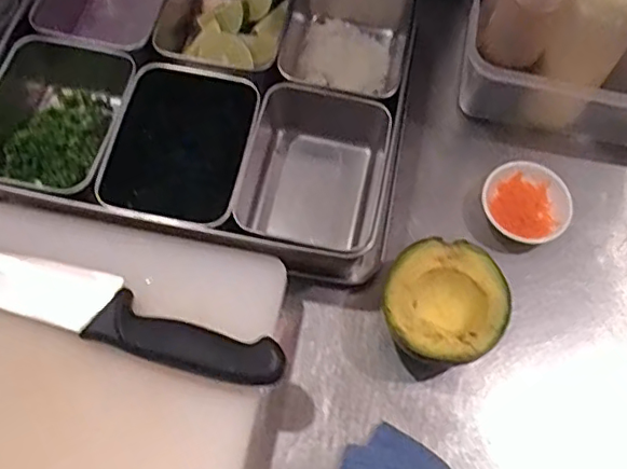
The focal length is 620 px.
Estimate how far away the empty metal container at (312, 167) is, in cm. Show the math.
Edges: (329, 91), (297, 244)
Actual size ≈ 12.9 cm
Size in the image = √((329 − 297)² + (244 − 91)²) = 156 px
Depth = focal length × actual size ÷ size in the image = 620 × 12.9 ÷ 156 = 51.3 cm
